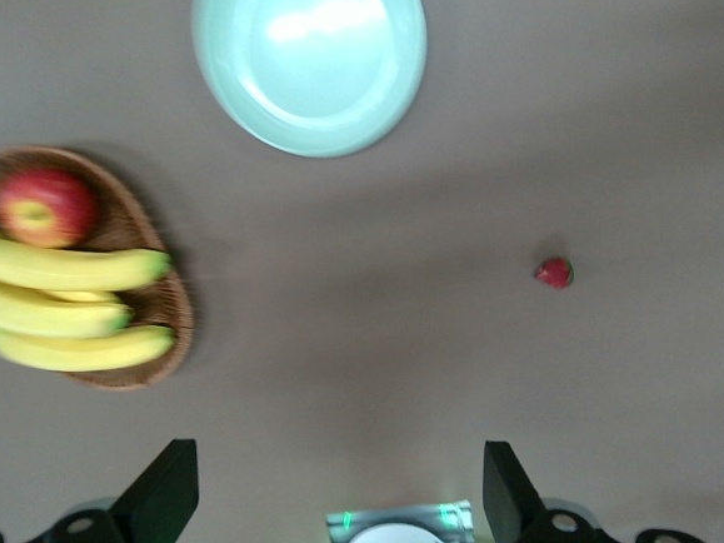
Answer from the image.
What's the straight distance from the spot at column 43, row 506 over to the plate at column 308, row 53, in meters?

0.689 m

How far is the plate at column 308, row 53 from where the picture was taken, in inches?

17.4 in

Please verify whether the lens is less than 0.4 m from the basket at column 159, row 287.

no

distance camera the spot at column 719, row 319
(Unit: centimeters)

51.9 cm

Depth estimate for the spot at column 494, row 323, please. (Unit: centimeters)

53.4 cm

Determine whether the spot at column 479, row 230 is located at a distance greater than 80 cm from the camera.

no

